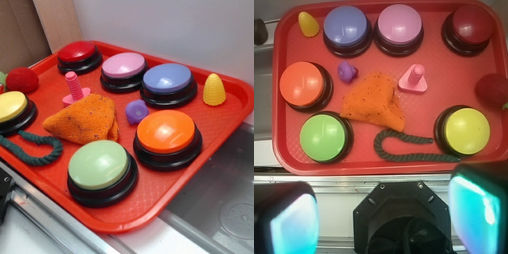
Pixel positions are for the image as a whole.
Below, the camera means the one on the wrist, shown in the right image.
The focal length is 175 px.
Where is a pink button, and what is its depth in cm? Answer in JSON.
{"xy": [399, 27], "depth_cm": 27.5}
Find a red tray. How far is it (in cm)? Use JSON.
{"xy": [433, 108], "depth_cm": 30.0}
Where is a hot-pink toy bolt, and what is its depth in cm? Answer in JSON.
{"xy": [414, 79], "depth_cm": 26.8}
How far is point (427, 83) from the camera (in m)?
0.302
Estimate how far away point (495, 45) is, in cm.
30.6
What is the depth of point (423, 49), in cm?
30.7
